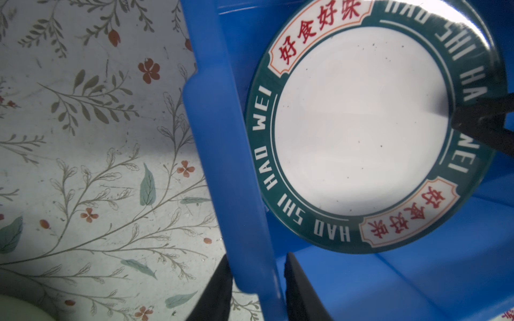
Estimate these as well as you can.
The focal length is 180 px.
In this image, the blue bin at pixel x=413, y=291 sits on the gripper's right.
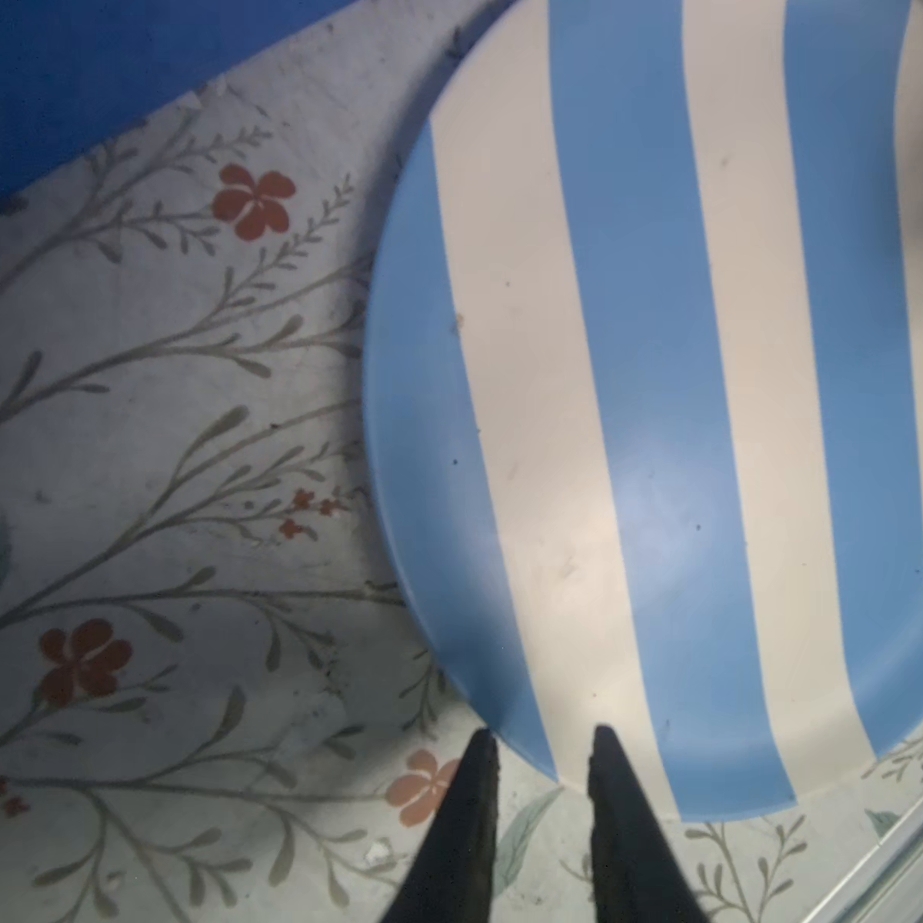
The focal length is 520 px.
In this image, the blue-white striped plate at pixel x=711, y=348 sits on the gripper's right.
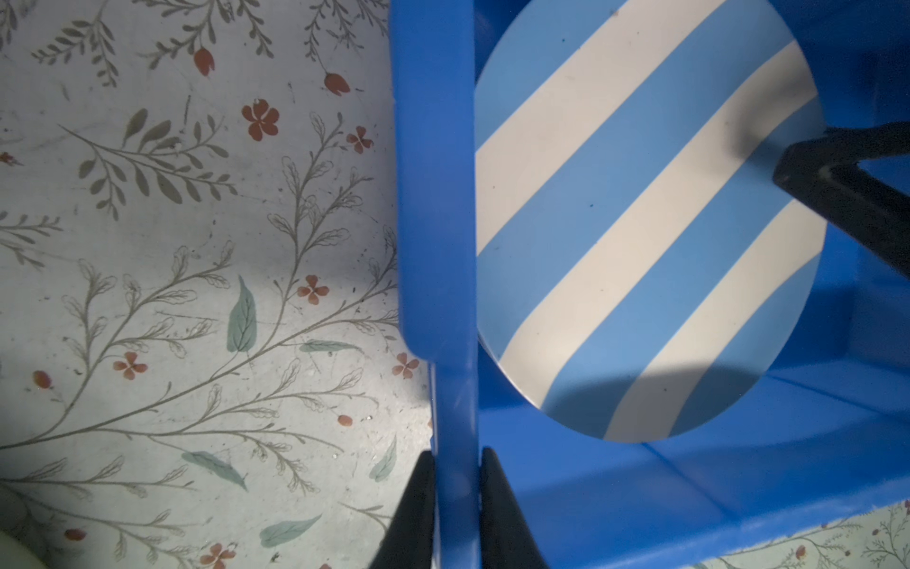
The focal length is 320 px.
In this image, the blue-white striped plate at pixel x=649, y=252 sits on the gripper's right.
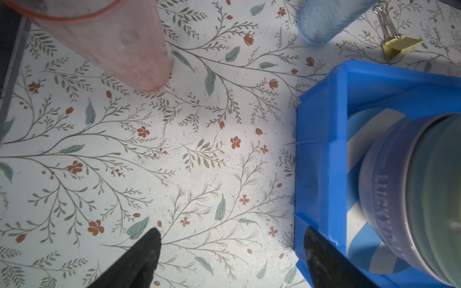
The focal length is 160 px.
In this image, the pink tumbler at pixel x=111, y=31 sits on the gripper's left.
